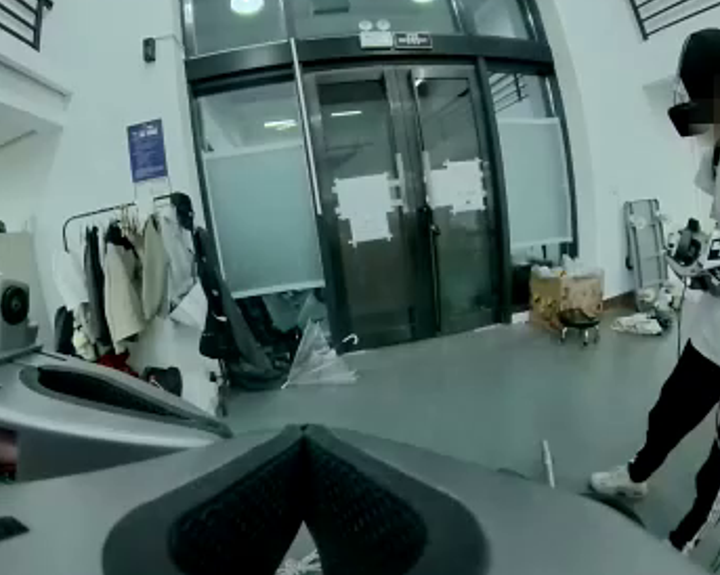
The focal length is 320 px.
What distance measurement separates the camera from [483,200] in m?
2.80

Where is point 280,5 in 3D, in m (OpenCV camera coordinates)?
(-0.607, -2.502, 2.145)

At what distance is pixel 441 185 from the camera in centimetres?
268.5

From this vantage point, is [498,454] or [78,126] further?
[78,126]

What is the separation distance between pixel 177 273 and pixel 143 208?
0.50 metres

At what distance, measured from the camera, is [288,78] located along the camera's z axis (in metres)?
2.28

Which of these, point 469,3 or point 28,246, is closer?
point 28,246

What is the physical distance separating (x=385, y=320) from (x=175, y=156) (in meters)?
2.18

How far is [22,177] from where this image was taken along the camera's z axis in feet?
5.36

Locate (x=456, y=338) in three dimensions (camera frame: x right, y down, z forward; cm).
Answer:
(87.9, 46.7, 288.8)

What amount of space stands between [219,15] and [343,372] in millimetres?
3232

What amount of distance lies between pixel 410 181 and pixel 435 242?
0.56m

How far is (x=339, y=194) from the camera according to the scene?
252.9cm

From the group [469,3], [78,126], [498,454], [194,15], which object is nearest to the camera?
[498,454]

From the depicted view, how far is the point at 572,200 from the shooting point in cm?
304.5

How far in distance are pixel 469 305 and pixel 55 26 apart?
4.58m

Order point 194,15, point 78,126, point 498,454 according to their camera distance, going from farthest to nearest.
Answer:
1. point 194,15
2. point 78,126
3. point 498,454

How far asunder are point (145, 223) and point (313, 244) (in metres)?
1.34

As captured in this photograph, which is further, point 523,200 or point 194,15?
point 523,200

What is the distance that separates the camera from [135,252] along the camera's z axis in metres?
1.80

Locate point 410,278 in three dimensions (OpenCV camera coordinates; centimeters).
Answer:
(44.1, -8.0, 279.2)

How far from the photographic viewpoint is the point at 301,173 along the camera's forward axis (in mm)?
2459

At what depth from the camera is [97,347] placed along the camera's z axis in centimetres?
172.9
